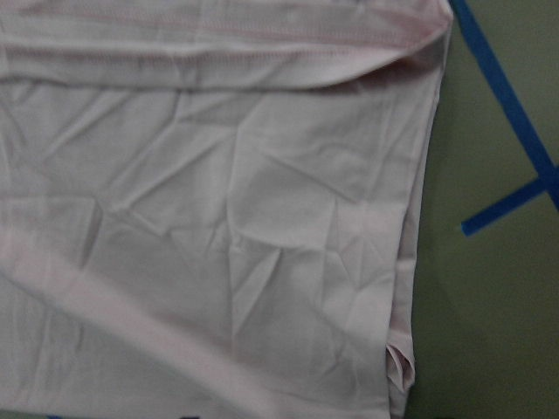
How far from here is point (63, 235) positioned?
305 mm

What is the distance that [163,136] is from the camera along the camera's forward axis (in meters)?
0.272

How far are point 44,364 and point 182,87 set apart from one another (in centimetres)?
25.3

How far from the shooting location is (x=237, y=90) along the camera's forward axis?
260 millimetres

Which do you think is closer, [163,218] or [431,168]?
[431,168]

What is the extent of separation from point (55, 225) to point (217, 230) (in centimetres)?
13.2

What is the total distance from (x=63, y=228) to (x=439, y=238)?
0.270 m

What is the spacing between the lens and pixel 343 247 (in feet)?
0.871

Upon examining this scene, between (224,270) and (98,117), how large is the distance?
13.5 cm

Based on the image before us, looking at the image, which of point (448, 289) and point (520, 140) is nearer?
point (520, 140)

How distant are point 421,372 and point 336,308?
75mm

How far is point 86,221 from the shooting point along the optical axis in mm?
298

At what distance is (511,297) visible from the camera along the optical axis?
0.261m

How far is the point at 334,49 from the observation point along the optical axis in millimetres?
245

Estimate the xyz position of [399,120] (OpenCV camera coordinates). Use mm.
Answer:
(74, -55, 252)

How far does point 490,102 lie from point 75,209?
0.291m

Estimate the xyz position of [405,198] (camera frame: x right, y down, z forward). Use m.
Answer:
(0.080, -0.006, 0.259)

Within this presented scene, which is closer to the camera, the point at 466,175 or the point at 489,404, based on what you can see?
the point at 466,175

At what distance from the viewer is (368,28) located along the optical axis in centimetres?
24.2

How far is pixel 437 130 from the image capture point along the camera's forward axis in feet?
0.817

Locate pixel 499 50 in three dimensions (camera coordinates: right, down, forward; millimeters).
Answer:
(129, -93, 238)
